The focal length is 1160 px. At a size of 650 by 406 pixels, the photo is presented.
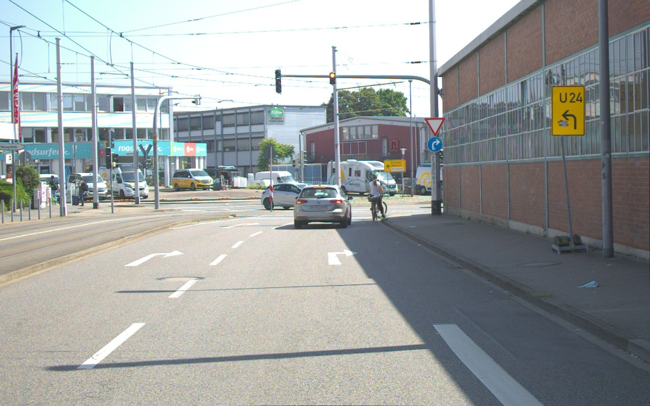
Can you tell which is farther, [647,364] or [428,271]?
[428,271]

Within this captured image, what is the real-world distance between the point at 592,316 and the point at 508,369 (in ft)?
10.2

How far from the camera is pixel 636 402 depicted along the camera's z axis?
799 cm

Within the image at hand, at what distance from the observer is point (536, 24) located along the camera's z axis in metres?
27.9

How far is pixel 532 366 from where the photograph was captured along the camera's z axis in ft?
31.5

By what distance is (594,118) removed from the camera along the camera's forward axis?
20.7 metres

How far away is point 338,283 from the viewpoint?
706 inches

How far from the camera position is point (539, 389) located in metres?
8.63

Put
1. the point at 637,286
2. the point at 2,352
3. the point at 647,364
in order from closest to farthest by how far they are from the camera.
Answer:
the point at 647,364
the point at 2,352
the point at 637,286

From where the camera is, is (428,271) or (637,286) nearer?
(637,286)

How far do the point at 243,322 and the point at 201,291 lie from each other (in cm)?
364

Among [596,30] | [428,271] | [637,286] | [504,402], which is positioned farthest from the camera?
[596,30]

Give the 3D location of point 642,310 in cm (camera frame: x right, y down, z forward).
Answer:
(344, 119, 1248)

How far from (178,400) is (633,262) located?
1174 cm

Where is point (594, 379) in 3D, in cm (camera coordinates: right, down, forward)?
(209, 138, 893)

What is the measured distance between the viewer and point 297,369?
9541mm

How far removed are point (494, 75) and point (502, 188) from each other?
358 cm

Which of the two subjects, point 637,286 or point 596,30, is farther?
point 596,30

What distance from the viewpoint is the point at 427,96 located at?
145 feet

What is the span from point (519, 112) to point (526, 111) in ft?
3.92

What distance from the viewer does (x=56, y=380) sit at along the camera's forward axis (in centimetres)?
907

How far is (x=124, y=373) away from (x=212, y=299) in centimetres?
601

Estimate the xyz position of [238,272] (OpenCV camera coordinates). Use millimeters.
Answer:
(-1450, 1254, 19959)
